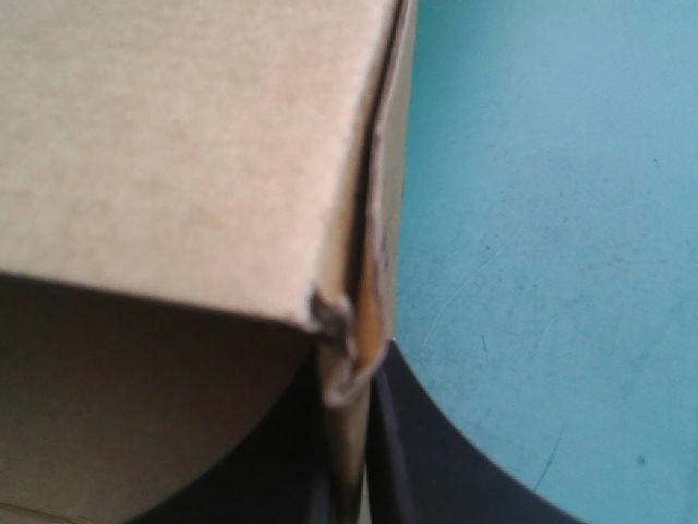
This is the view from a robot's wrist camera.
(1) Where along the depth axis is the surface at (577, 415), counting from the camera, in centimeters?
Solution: 24.2 cm
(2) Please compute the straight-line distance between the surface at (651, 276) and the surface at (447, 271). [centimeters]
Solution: 10.3 cm
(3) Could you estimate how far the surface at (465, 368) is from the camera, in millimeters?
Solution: 256 mm
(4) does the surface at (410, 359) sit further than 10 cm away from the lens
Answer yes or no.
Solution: Yes
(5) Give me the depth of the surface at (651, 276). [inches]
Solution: 11.0 in
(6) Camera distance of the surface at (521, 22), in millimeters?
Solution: 403 mm
